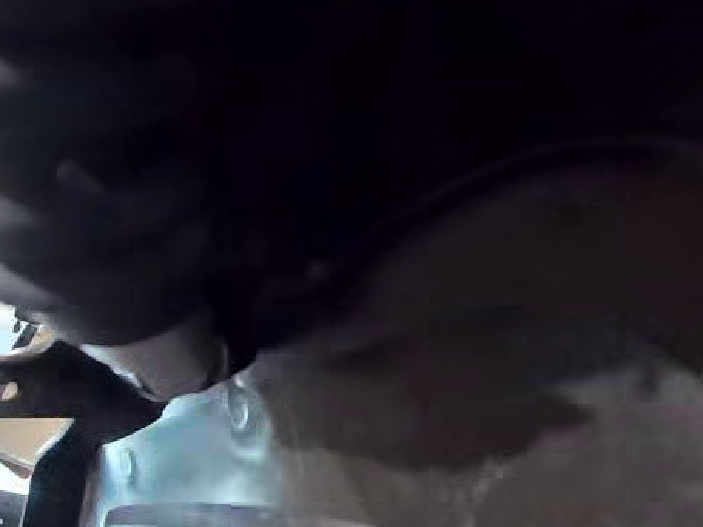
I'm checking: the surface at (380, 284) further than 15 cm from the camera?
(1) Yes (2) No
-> 2
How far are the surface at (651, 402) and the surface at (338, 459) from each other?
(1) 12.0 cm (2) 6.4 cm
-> 2
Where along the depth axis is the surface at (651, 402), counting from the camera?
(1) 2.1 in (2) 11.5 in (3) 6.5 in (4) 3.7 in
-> 4
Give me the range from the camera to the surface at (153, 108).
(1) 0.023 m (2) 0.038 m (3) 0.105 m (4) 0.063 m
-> 4
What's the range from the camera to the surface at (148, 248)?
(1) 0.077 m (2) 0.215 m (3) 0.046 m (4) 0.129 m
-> 1
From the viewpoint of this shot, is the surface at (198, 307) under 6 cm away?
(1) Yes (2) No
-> 2
